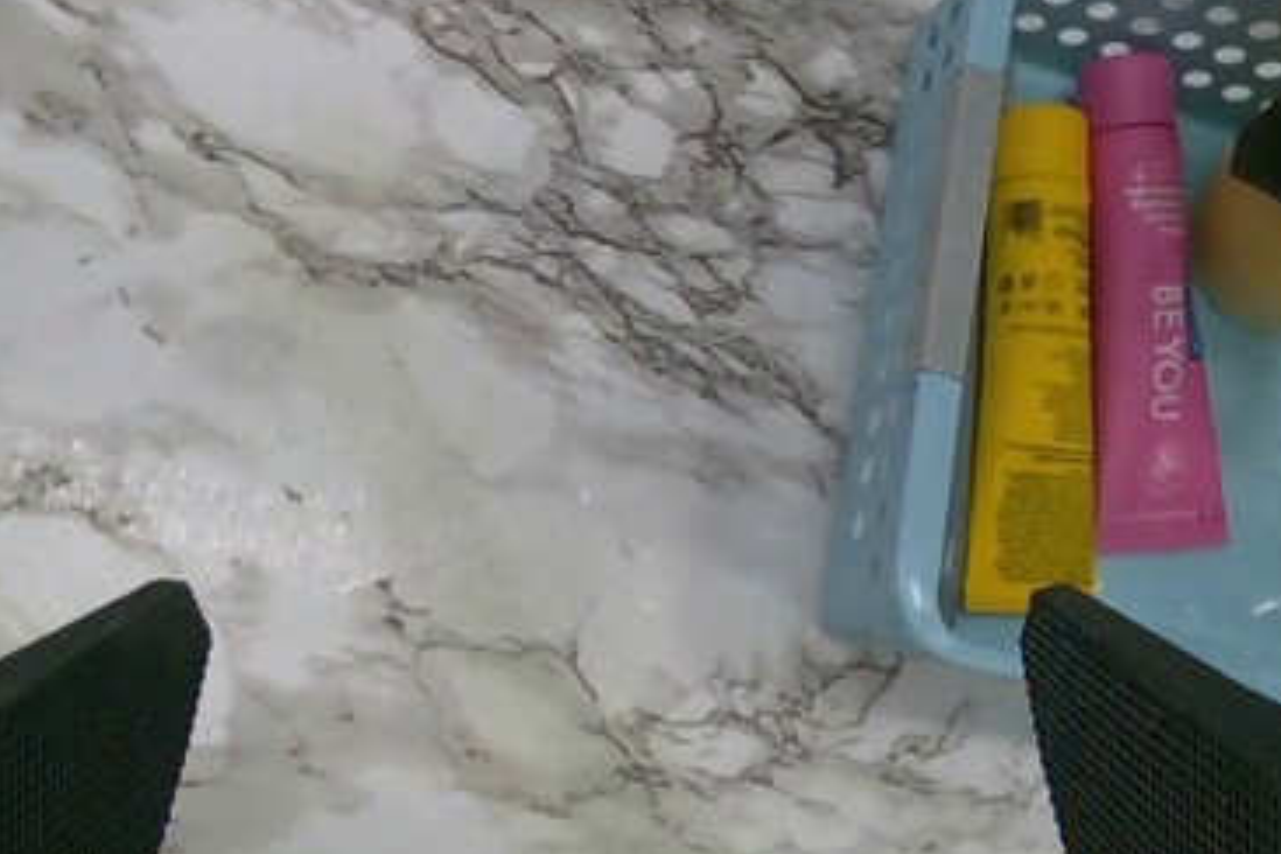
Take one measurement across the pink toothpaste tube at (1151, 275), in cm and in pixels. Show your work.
Physical span ≈ 15.0 cm
Edges: (1143, 53), (1162, 550)
Span in the image = √((1162 − 1143)² + (550 − 53)²) = 497 px
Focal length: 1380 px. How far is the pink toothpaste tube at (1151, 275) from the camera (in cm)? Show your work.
Distance = focal length × physical span ÷ span in the image = 1380 × 15.0 ÷ 497 = 41.6 cm
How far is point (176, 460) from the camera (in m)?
0.350
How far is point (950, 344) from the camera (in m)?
0.321
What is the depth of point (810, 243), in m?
0.409
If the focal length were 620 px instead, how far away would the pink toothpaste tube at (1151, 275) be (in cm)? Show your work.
Distance = focal length × physical span ÷ span in the image = 620 × 15.0 ÷ 497 = 18.7 cm
